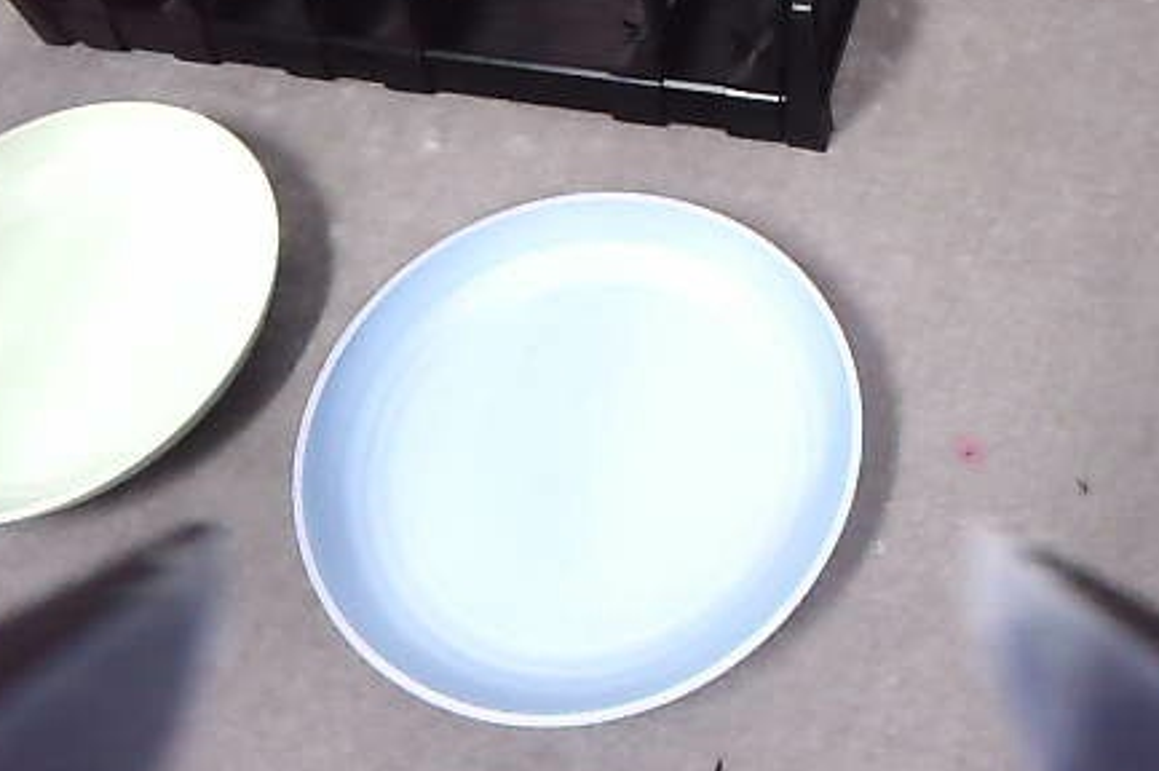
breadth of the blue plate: 20.3 centimetres.
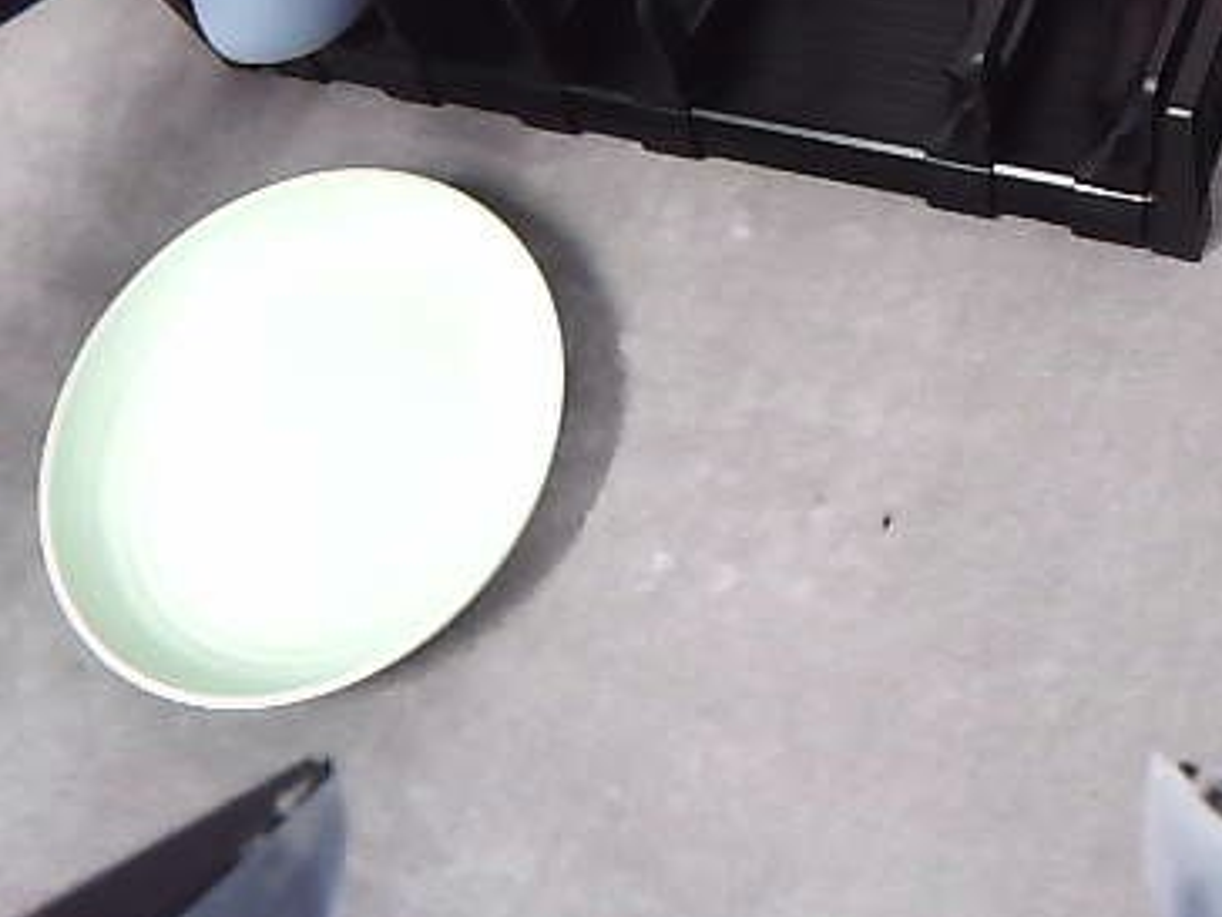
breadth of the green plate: 20.3 centimetres.
